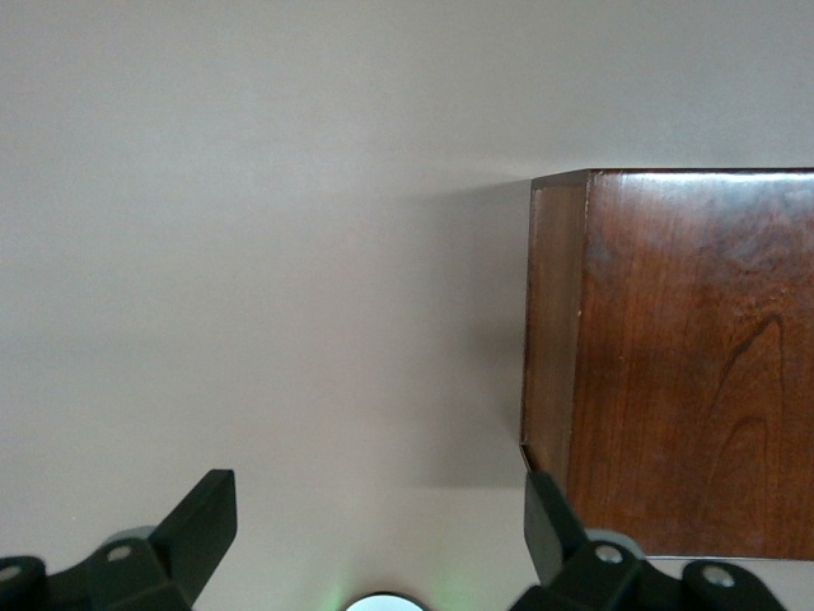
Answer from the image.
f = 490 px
(1) Find the box. Give the pixel, then the depth in inches.
Solution: (687, 369), 16.1 inches
